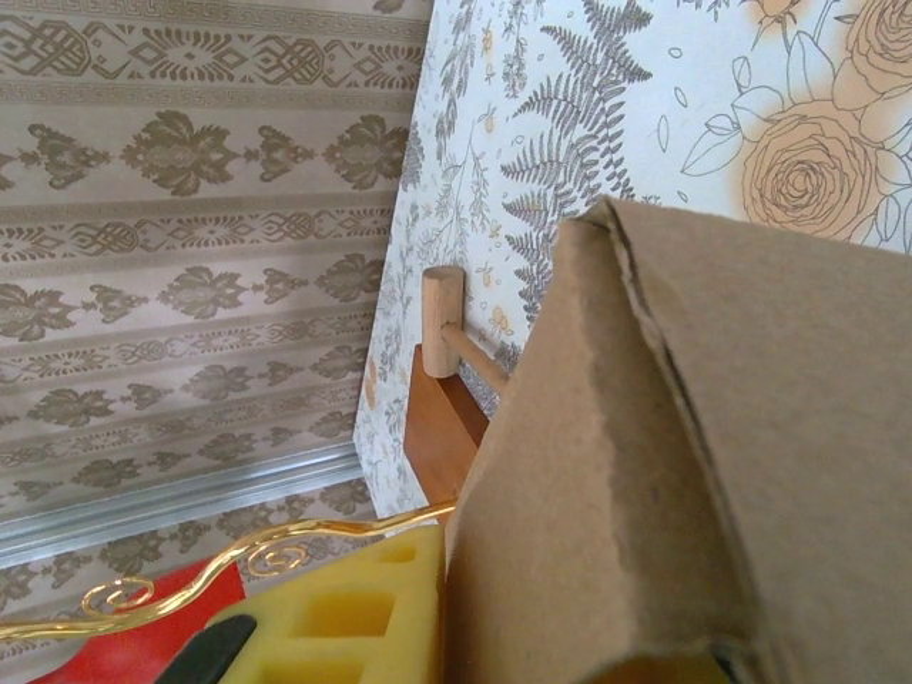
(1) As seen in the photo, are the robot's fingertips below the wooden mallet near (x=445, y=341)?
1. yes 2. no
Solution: 1
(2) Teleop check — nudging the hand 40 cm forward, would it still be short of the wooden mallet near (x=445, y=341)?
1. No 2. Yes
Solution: 1
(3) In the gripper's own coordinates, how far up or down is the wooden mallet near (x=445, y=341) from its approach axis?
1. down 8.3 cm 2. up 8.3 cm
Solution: 1
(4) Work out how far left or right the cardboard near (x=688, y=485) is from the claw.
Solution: Right 1.9 cm.
